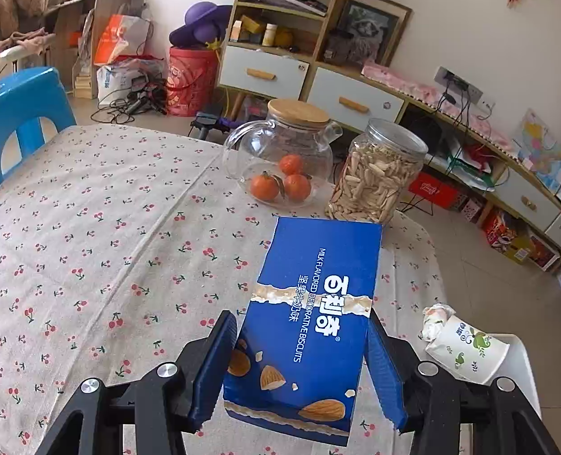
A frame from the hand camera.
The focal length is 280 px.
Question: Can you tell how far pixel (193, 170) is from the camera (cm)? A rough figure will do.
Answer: 40 cm.

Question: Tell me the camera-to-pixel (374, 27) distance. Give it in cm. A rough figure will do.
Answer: 97 cm from the camera.

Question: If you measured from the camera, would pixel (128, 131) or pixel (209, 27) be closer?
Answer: Pixel (128, 131) sits closer.

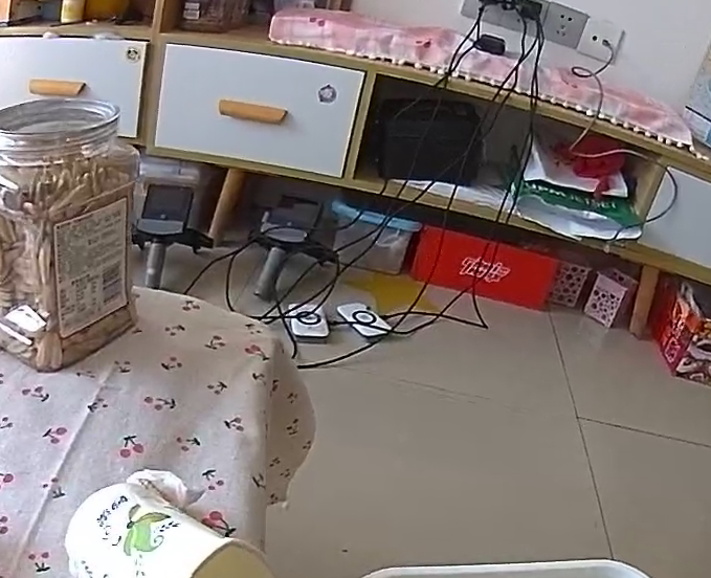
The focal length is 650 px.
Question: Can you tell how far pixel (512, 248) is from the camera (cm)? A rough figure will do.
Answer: 124 cm.

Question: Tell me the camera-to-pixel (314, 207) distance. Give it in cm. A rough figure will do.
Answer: 120 cm from the camera.

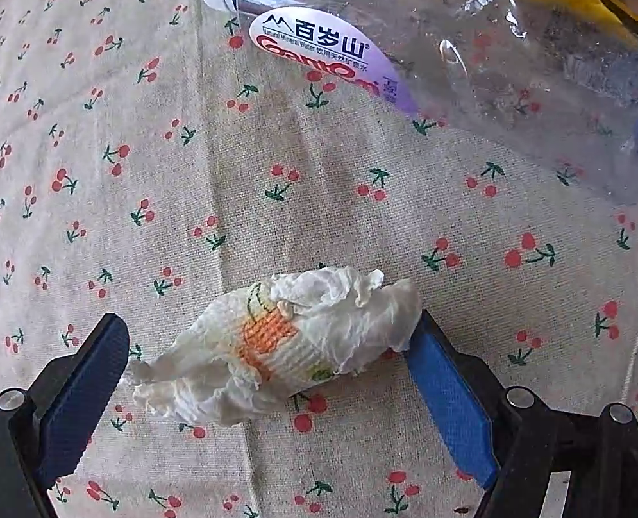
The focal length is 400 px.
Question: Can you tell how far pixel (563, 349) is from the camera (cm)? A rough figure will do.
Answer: 12 cm.

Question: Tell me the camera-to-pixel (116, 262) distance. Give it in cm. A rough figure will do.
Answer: 15 cm from the camera.

